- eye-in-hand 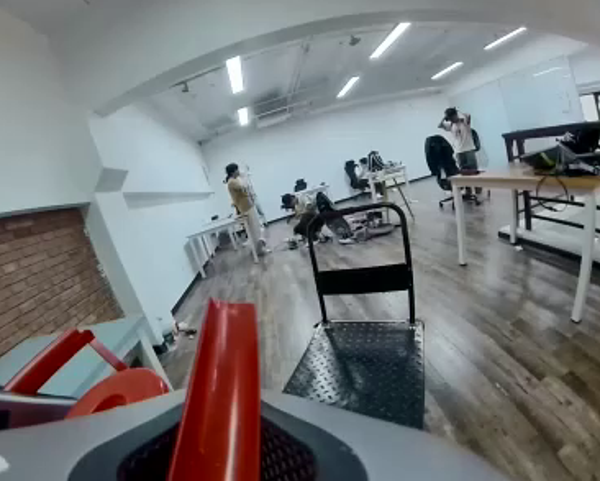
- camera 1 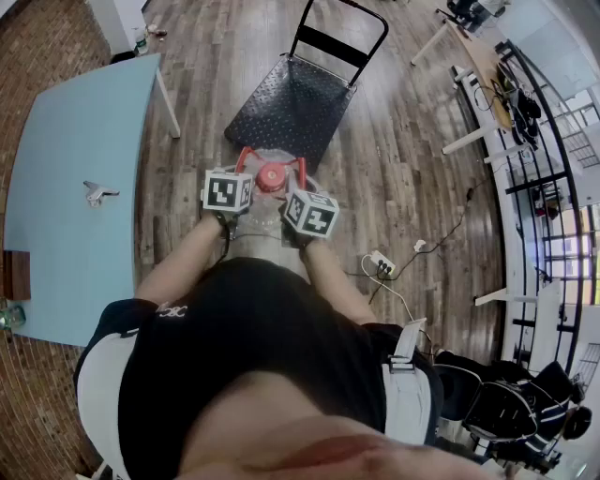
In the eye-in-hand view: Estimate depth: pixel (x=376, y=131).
~6.75 m.

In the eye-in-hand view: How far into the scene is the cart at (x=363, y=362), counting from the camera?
~1.09 m.

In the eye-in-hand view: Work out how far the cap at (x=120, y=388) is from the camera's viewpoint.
~0.08 m.

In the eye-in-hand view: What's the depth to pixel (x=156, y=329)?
~1.66 m.

